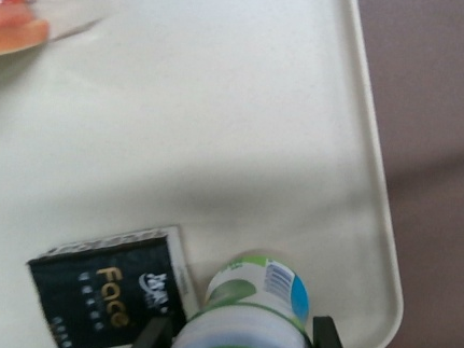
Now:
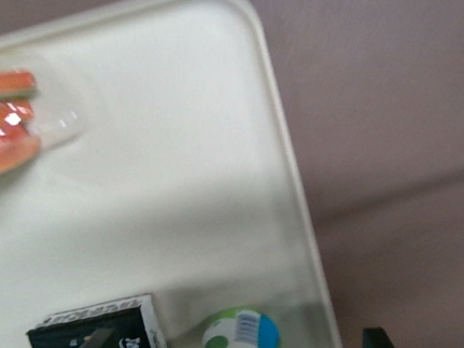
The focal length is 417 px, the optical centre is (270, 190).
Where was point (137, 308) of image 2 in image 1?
[162, 239]
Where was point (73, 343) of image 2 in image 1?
[84, 277]
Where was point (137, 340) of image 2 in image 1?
[162, 277]
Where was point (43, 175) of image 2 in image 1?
[51, 71]
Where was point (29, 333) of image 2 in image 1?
[30, 263]
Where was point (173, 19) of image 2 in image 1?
out of view
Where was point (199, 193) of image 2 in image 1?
[244, 103]
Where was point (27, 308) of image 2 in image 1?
[29, 236]
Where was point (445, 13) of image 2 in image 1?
out of view
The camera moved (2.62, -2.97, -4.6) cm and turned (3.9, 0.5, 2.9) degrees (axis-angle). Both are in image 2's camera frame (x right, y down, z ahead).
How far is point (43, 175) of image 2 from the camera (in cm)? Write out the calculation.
Same point in image 1: (51, 71)
Lens distortion: small
Corrected for the turn = (51, 71) rotated by (-3.9, -0.5, -2.9) degrees = (45, 112)
Shift in y = 112 - 175 = -63 px
Pixels from centre = 112 - 190 = -78 px
Depth = (focal length * move down - pixels from centre * move ahead) / shift = (417 * (-2.97) - (-78) * (-4.6)) / (-63) = (-1238.49 - 358.8) / (-63) = -1597.29 / (-63) = 25.4 cm
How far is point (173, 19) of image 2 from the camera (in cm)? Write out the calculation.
Same point in image 1: out of view, so can't triangulate
Depth by eye ≈ 23.4 cm
